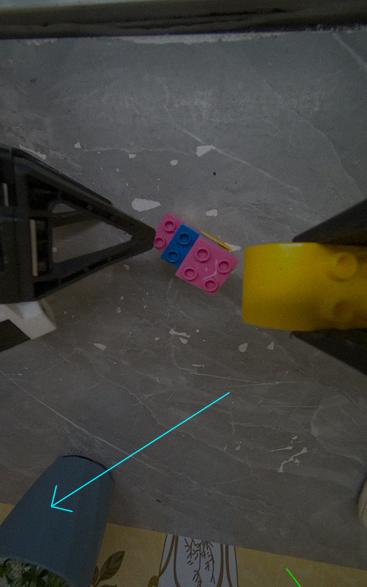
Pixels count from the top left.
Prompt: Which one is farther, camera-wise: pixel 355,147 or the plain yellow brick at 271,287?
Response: It's pixel 355,147.

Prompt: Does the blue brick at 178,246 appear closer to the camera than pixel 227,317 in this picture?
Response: yes

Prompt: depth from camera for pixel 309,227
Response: The camera is 8 inches from pixel 309,227.

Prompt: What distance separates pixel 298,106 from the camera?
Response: Roughly 7 inches from the viewpoint.

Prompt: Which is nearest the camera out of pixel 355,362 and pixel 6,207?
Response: Pixel 355,362 is the nearer one.

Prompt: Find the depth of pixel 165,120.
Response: The camera is 8 inches from pixel 165,120.

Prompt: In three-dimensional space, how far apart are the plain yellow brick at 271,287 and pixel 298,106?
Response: Roughly 8 inches.

